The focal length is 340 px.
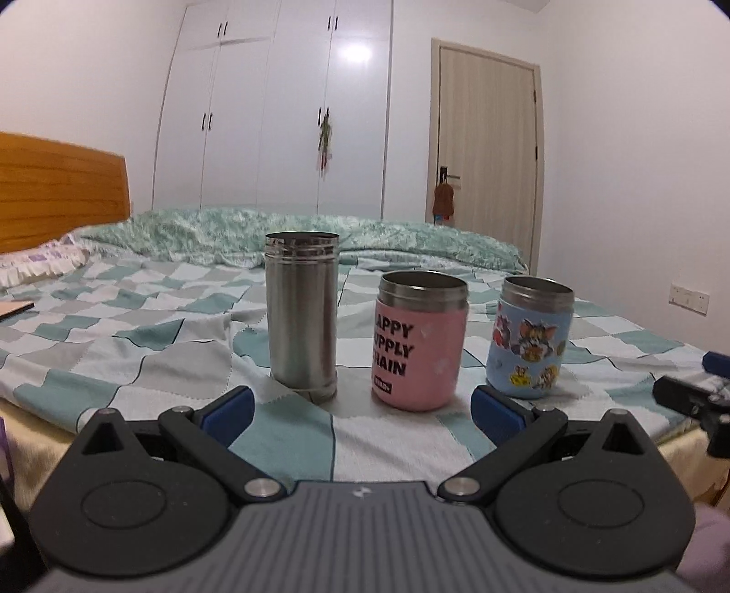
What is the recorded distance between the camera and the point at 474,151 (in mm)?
2163

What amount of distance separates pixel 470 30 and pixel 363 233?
2219mm

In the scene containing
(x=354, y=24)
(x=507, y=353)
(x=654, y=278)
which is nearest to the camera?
(x=507, y=353)

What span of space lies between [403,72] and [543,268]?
5.853 ft

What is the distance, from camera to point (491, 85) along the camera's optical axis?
6.687ft

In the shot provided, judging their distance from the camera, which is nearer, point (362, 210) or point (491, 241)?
point (491, 241)

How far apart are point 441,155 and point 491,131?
1.473 feet

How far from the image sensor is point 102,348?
30.8 cm

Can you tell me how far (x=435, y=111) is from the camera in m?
2.08

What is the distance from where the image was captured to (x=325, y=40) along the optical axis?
6.290 feet

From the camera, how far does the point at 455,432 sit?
0.24 meters

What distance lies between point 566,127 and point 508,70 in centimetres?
64.8

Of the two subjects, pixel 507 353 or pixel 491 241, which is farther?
pixel 491 241

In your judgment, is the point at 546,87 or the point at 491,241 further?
the point at 546,87

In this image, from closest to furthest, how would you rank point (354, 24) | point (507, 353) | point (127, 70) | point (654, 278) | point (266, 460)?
1. point (266, 460)
2. point (507, 353)
3. point (654, 278)
4. point (127, 70)
5. point (354, 24)

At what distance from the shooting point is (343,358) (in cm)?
39.4

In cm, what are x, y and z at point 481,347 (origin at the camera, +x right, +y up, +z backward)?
(15.7, -5.9, -44.1)

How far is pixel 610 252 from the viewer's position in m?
1.59

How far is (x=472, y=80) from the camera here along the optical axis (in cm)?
202.8

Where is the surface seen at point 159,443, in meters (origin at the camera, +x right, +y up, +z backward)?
(-0.060, -0.041, -0.080)

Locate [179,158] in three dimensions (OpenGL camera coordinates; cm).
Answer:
(-135.7, 107.4, -206.6)

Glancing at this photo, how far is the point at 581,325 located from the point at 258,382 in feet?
1.80

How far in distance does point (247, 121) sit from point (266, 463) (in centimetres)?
242.8
